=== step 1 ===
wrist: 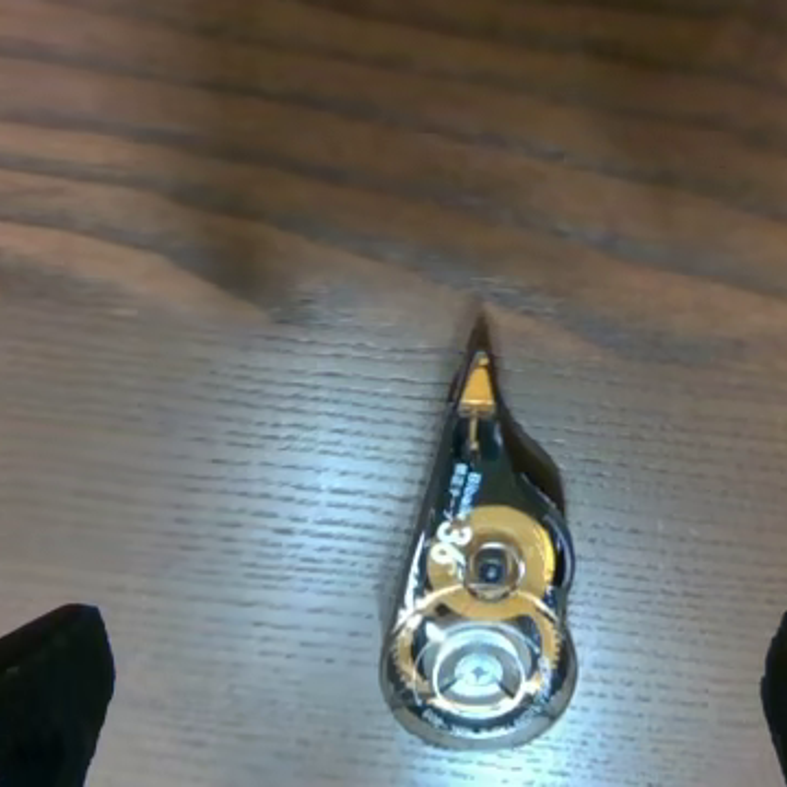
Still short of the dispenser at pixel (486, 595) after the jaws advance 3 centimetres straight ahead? yes
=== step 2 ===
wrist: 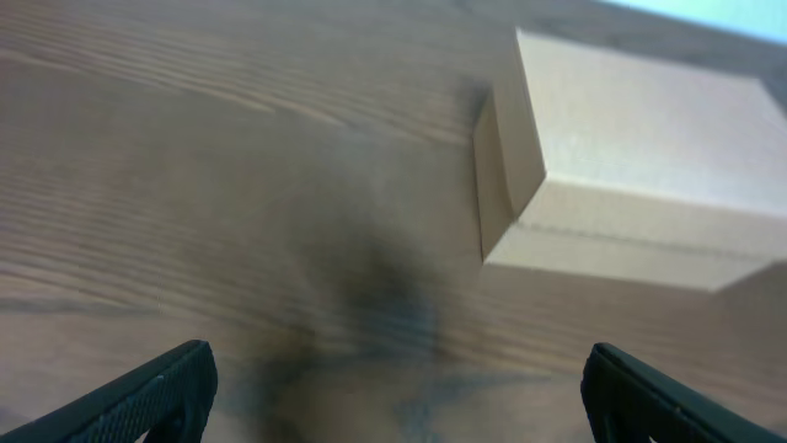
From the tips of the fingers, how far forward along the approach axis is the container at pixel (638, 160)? around 14.5 centimetres
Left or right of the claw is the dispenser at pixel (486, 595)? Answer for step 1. right
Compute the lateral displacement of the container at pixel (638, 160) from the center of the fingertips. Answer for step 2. right: 13.7 centimetres
